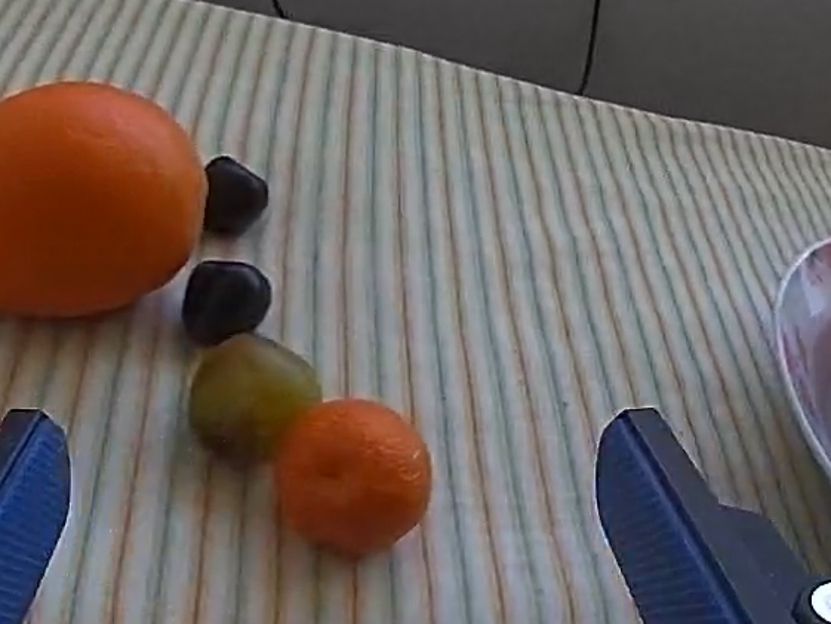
**How much distance separates the camera from the smaller orange located at (354, 466)? Answer in cm. Return JSON.**
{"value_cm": 20.0}

**Jaw opening for the smaller orange located at (354, 466)? Answer in cm. Return JSON.**
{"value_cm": 3.6}

**Find the distance between the large orange located at (67, 197) and the smaller orange located at (354, 466). Answer in cm. Return JSON.**
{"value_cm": 9.6}

